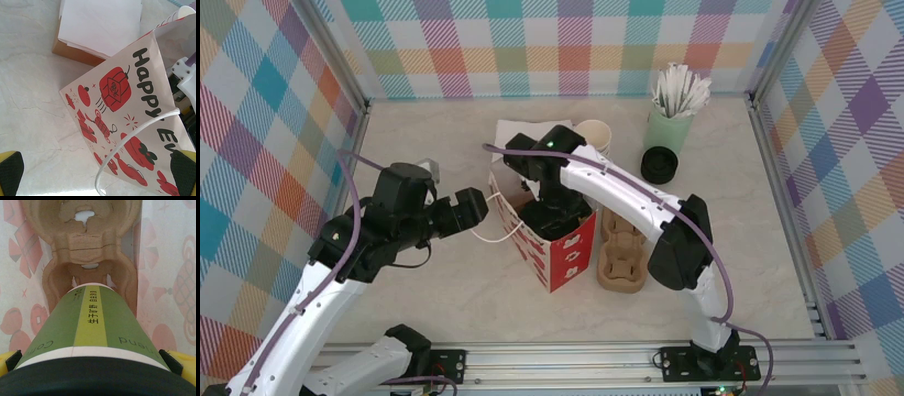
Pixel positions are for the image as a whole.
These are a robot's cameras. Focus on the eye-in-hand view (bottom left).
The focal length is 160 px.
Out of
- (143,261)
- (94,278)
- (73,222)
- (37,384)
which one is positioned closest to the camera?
(37,384)

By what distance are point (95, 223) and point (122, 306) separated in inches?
4.37

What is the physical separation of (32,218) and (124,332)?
141 mm

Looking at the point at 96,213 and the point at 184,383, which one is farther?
the point at 96,213

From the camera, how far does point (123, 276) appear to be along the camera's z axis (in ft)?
0.584

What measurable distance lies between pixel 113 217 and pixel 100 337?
144mm

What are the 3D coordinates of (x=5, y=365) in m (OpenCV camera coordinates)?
(-0.044, 0.032, 0.072)

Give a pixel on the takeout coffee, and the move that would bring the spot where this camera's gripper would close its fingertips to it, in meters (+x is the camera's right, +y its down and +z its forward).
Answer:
[93, 318], offset (0.002, -0.025, -0.013)

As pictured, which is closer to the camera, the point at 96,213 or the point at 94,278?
the point at 96,213

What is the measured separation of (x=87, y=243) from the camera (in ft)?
0.534

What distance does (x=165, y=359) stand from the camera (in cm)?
8.5

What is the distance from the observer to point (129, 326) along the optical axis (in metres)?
0.081

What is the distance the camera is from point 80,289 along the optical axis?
0.396 feet

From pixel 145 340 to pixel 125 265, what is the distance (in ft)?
0.355

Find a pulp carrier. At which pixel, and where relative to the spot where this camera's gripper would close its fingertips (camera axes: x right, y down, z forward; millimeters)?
(80, 236), offset (-13, -97, 69)

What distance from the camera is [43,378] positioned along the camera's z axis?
0.047m

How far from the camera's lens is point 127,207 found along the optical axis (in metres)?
0.146

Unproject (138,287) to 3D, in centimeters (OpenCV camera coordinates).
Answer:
(4.3, -1.1, 17.6)

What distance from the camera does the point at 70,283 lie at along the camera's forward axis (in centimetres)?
21.3
